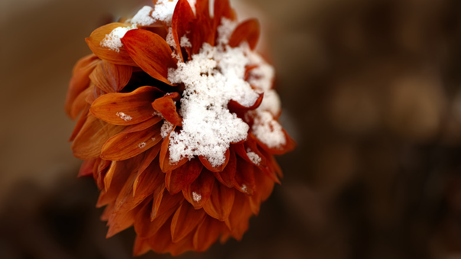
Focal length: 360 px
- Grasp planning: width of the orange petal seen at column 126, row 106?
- 0.010 metres
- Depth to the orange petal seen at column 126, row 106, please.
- 0.110 metres
